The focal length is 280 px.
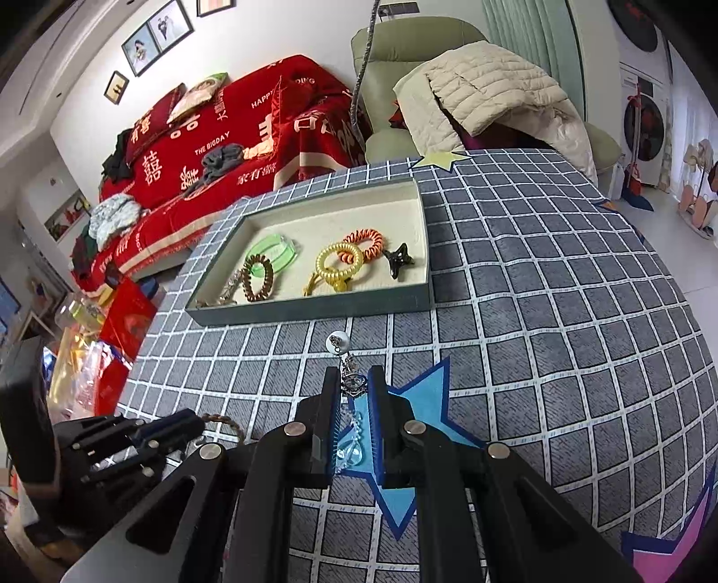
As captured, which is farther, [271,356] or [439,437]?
[271,356]

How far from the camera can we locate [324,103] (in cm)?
110.2

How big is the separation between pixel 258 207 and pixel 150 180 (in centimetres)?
191.5

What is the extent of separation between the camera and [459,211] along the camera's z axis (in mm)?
328

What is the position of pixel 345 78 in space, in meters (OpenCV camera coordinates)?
(-0.033, -1.386, 1.255)

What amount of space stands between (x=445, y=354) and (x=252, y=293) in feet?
0.752

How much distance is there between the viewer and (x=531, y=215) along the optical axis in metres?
0.284

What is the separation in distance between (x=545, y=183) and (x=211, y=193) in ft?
4.391

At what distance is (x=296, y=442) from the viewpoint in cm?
7.2

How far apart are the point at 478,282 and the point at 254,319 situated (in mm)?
237

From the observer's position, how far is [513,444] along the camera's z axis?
0.490 feet

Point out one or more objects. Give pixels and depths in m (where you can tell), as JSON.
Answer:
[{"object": "green armchair", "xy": [395, 50]}, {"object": "red printed sofa cover", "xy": [251, 130], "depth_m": 1.345}, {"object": "grey tabletop", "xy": [561, 314], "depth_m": 0.195}, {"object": "pale yellow star", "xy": [438, 160], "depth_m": 0.442}, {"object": "beige quilted jacket", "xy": [489, 90], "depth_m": 0.453}]

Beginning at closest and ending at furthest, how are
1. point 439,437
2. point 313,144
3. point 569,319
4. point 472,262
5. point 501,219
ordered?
point 439,437, point 569,319, point 472,262, point 501,219, point 313,144

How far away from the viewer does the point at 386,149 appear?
2.324 ft

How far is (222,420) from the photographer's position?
222mm

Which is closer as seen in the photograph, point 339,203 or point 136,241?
point 339,203

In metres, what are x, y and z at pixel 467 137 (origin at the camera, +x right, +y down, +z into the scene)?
(0.297, -0.431, 0.565)

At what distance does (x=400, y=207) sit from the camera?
36.6cm
